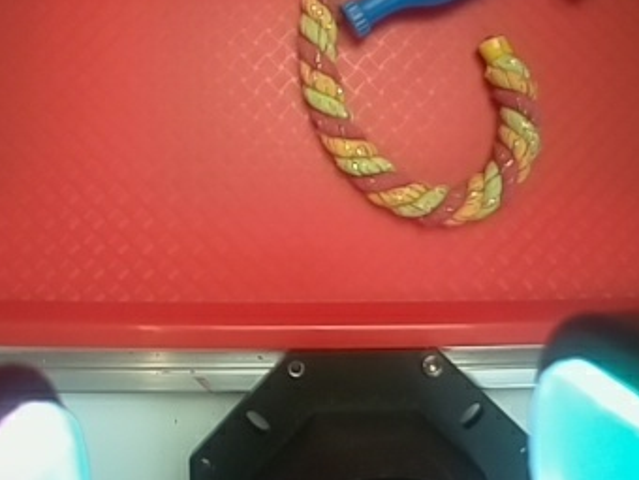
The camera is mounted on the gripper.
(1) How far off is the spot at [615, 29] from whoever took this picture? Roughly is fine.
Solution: It's roughly 29 centimeters from the lens.
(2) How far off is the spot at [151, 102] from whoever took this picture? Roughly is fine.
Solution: It's roughly 28 centimeters from the lens.
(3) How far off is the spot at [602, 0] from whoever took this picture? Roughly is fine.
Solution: It's roughly 29 centimeters from the lens.
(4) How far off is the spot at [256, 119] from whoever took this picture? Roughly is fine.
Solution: It's roughly 28 centimeters from the lens.
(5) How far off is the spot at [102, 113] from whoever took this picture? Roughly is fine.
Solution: It's roughly 28 centimeters from the lens.
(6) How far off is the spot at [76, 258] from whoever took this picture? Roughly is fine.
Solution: It's roughly 28 centimeters from the lens.
